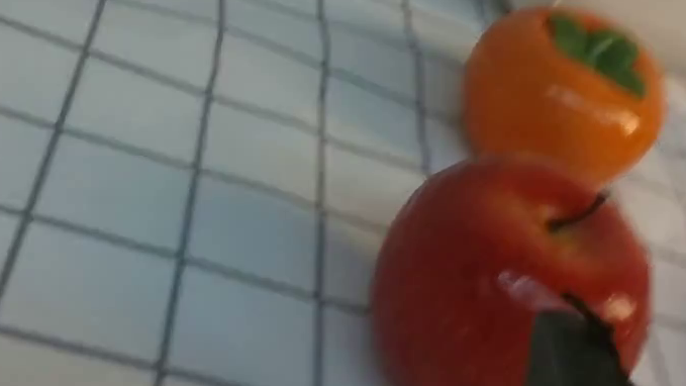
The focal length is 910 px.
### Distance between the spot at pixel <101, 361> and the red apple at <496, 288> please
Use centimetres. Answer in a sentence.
Measured in 3D, the distance from the spot at pixel <101, 361> to the red apple at <496, 288> is 10.6 centimetres.

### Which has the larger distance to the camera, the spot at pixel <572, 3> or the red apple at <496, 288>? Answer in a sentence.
Comparing the red apple at <496, 288> and the spot at pixel <572, 3>, the more distant object is the spot at pixel <572, 3>.

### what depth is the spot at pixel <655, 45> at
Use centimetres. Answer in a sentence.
Measured from the camera, the spot at pixel <655, 45> is 46.4 centimetres away.

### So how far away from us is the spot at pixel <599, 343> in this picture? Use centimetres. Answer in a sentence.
In camera coordinates, the spot at pixel <599, 343> has a depth of 10.7 centimetres.

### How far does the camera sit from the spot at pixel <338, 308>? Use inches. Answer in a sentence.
From where the picture was taken, the spot at pixel <338, 308> is about 11.5 inches away.

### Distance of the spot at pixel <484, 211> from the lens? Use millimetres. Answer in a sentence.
The spot at pixel <484, 211> is at a depth of 248 millimetres.

